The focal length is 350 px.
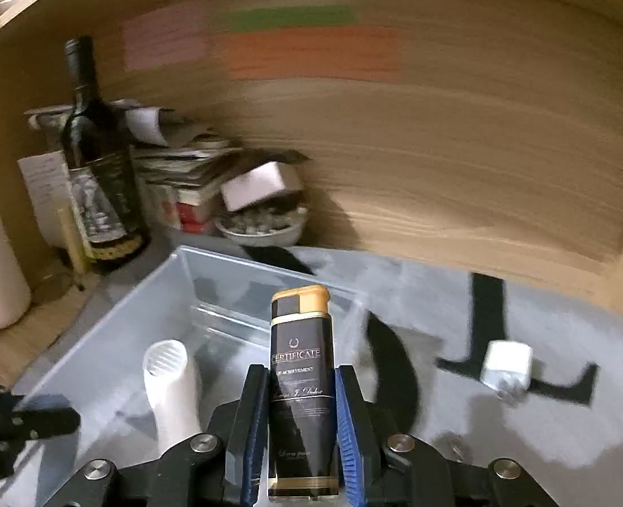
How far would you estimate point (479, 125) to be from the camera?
0.341 metres

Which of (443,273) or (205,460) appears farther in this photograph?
(443,273)

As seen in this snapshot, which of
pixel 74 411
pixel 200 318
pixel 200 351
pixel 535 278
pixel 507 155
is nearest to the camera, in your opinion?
pixel 74 411

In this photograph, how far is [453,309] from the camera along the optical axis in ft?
1.083

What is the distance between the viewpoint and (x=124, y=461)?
190 mm

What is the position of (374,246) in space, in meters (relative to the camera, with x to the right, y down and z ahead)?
(0.083, -0.010, 0.458)

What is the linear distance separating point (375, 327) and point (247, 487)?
0.262 m

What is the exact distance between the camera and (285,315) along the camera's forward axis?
0.415ft

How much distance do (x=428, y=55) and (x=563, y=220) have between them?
0.249 m

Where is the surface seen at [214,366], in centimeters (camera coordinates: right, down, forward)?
(-8.0, 9.2, 27.1)

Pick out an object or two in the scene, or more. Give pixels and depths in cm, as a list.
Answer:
- bin (109,336): 21.6 cm
- white plug (508,364): 23.3 cm
- gold cap (314,300): 12.9 cm

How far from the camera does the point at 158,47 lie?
15.76 inches

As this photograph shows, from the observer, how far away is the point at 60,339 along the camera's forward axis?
0.289 meters

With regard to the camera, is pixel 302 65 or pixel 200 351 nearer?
pixel 200 351

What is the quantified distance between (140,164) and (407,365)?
34.7cm

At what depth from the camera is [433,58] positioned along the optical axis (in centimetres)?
32.1

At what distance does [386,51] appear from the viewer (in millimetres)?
334

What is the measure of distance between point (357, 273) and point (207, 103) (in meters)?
0.298
